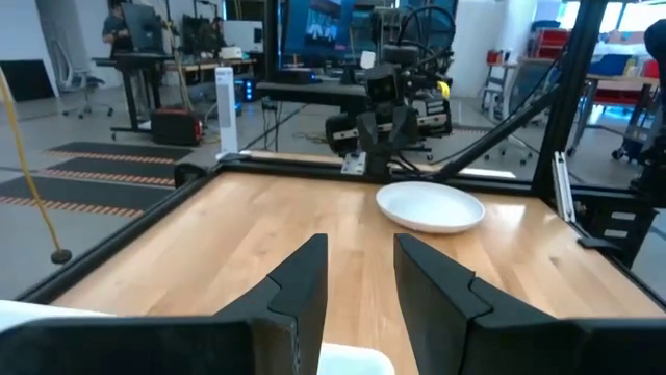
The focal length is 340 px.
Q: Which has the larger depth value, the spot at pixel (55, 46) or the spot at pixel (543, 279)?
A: spot at pixel (55, 46)
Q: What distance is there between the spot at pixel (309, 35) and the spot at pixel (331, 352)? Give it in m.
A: 1.342
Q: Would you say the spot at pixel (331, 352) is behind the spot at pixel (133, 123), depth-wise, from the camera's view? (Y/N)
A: N
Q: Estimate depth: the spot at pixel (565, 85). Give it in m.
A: 0.650
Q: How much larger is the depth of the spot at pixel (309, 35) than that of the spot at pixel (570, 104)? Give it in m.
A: 0.714
